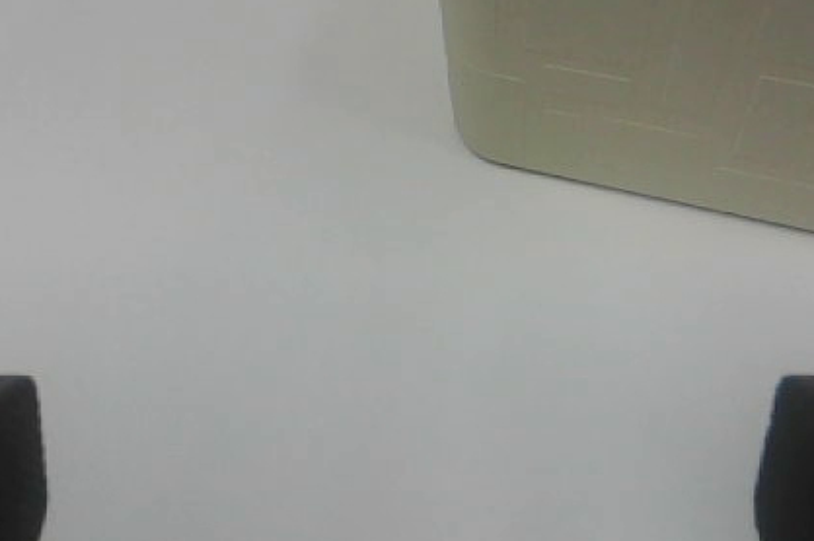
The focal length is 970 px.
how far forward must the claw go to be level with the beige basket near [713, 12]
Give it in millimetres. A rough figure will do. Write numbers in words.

two hundred forty-three millimetres

